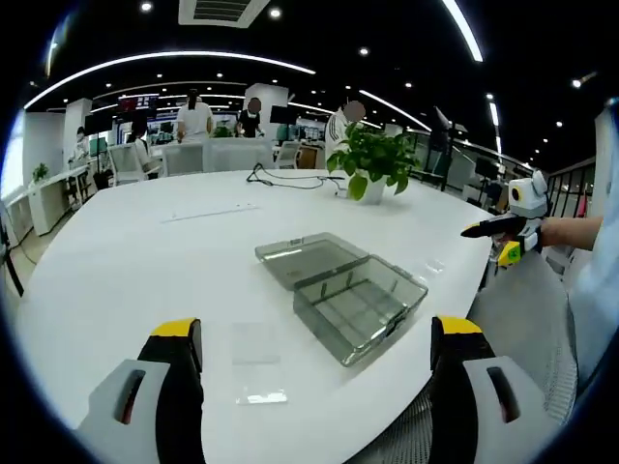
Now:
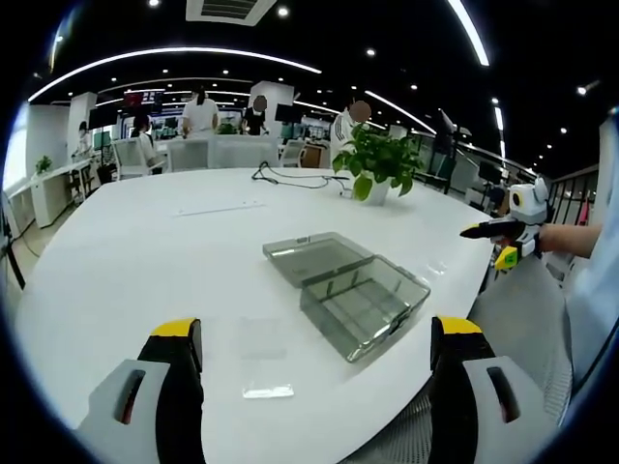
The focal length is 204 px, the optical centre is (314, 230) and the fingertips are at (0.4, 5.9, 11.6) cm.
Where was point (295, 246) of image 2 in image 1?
[288, 248]
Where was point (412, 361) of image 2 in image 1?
[410, 362]
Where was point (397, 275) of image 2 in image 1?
[394, 275]
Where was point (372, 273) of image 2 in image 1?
[368, 273]
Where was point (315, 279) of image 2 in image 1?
[308, 281]
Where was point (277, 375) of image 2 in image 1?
[272, 381]
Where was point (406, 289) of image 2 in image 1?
[403, 289]
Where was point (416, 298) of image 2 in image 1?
[413, 298]
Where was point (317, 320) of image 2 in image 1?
[311, 323]
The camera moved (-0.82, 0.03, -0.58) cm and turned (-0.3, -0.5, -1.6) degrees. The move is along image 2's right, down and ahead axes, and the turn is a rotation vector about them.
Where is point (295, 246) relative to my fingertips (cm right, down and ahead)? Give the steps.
Match in image 1: (288, 248)
Lens distortion: small
Without the rotation = (288, 248) rotated by (0.3, 0.5, 1.6) degrees = (289, 246)
Disparity in x = 289 - 295 = -6 px, too small to triangulate
Depth by eye ≈ 36.5 cm
Right of the camera = (x - centre x) * depth / focal length = (295 - 314) * 36.5 / 204 = -3.4 cm
Down from the camera = (y - centre y) * depth / focal length = (246 - 230) * 36.5 / 204 = 2.9 cm
Offset = (right, down, depth) - fingertips = (-3.4, 2.9, 36.5) - (0.4, 5.9, 11.6) = (-3.8, -3.0, 24.9) cm
Between the fingers? no
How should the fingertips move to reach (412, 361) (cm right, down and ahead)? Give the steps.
Match in image 1: (410, 362)
Lens distortion: too large to triangulate
Depth by eye ≈ 19.6 cm
Right of the camera ≈ 12.3 cm
Down from the camera ≈ 16.4 cm
Offset = (right, down, depth) - fingertips = (12.3, 16.4, 19.6) - (0.4, 5.9, 11.6) = (11.9, 10.5, 8.0) cm
Between the fingers? no
